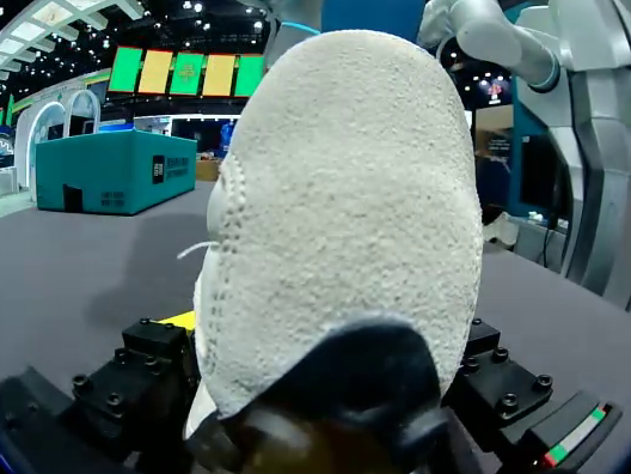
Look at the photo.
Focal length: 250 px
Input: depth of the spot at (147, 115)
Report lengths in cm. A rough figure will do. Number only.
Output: 393
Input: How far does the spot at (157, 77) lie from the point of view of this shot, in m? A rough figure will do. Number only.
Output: 3.71
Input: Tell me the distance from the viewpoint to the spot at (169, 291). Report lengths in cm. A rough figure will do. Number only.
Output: 16
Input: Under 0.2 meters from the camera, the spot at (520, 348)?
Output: Yep.
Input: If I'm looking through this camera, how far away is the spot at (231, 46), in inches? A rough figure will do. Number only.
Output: 154
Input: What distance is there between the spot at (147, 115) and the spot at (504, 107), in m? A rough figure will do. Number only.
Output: 6.75
